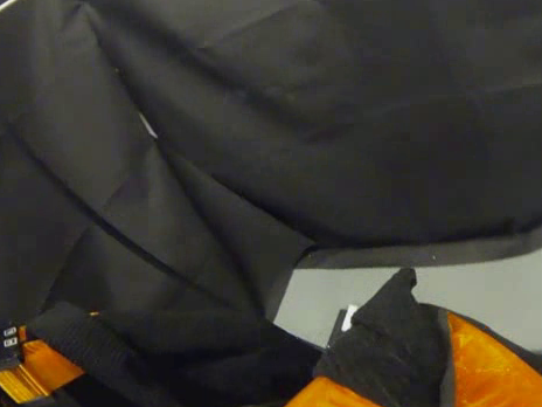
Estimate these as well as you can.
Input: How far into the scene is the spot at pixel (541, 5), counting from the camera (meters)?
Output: 0.500
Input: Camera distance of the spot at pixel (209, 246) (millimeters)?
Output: 972
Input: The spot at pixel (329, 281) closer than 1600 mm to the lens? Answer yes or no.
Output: Yes.
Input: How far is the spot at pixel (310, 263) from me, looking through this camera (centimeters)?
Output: 114.1
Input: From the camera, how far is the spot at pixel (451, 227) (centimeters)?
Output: 95.7
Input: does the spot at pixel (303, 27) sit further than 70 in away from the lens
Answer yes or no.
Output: No.
